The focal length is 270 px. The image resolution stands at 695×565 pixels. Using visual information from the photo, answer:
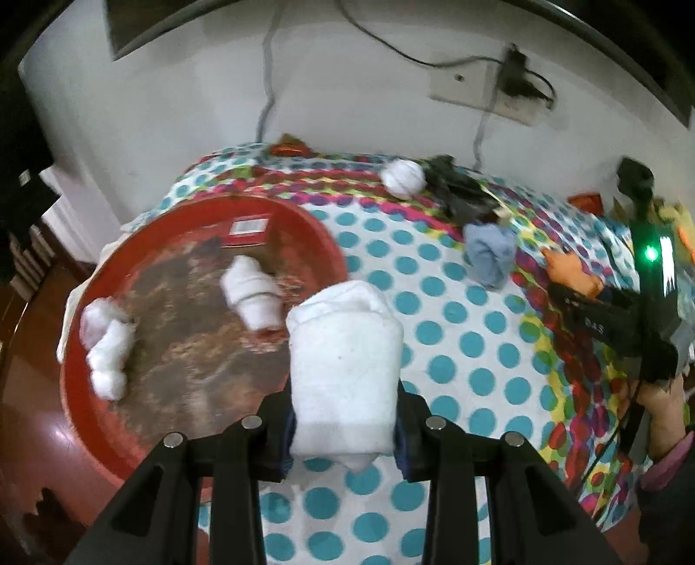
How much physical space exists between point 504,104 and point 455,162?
14.0cm

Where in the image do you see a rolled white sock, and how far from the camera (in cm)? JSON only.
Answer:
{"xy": [254, 291], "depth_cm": 19.5}

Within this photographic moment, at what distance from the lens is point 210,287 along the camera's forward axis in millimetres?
249

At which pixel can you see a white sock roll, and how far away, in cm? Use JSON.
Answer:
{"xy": [345, 370], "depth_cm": 8.5}

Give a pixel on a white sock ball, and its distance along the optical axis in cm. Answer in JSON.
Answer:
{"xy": [402, 178], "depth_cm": 29.3}

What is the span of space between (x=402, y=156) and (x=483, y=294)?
0.285 m

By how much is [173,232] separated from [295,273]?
0.631 feet

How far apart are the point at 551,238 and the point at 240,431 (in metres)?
0.402

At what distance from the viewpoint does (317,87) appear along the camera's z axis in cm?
31.5

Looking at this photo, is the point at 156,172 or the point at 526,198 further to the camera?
the point at 156,172

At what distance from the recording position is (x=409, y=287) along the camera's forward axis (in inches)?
9.51

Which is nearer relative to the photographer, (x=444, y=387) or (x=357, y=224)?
(x=444, y=387)

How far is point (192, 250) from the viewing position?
283 millimetres

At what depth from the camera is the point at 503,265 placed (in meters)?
0.206

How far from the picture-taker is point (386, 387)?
0.087m

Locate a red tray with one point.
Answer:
(109, 278)

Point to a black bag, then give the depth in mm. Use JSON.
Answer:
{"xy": [461, 191], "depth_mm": 268}

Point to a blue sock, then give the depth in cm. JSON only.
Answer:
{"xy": [489, 254], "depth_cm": 21.1}

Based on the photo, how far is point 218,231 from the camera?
29.7 centimetres

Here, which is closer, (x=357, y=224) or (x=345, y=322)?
(x=345, y=322)

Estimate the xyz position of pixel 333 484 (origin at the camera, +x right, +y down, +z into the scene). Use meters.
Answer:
(-0.006, 0.125, 0.149)

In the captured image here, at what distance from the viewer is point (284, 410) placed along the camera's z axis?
8.1cm

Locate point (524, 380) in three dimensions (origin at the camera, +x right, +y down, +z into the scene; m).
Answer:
(0.154, 0.068, 0.180)
